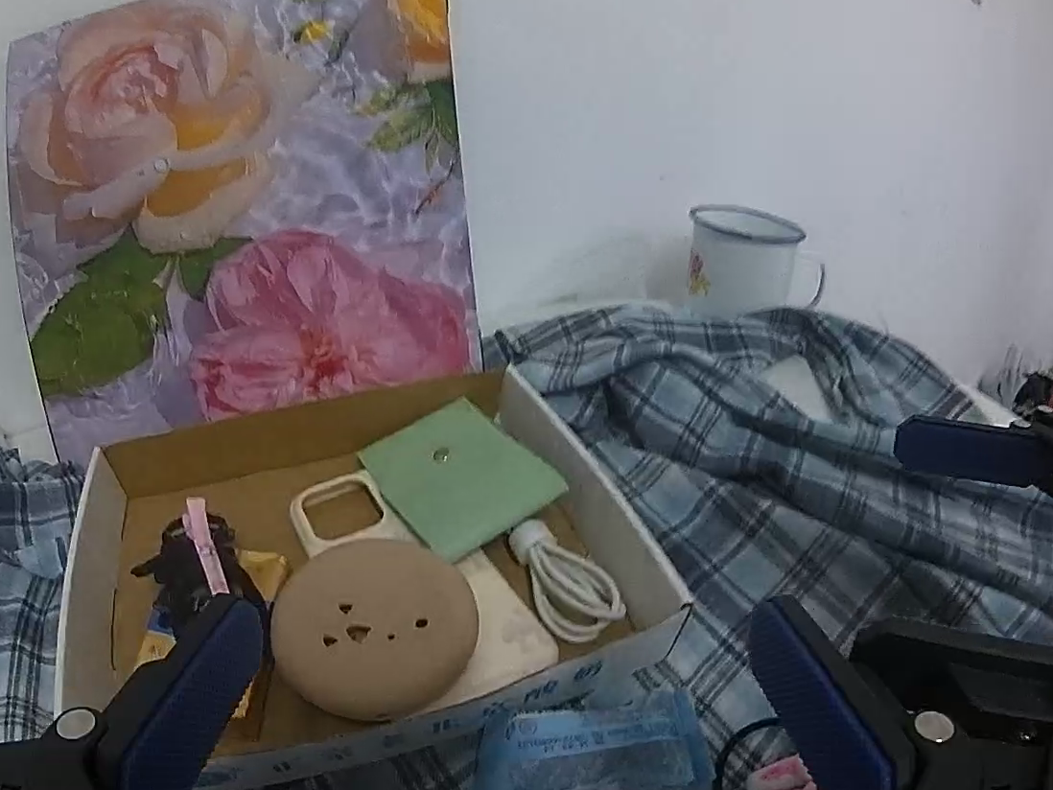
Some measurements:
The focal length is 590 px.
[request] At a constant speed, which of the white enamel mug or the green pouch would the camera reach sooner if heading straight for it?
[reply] the green pouch
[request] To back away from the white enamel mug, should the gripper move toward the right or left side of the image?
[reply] left
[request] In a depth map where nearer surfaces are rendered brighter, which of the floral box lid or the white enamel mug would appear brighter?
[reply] the floral box lid
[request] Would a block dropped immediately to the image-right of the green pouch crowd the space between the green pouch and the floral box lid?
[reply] no
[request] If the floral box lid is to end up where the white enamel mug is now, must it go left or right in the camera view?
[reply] right
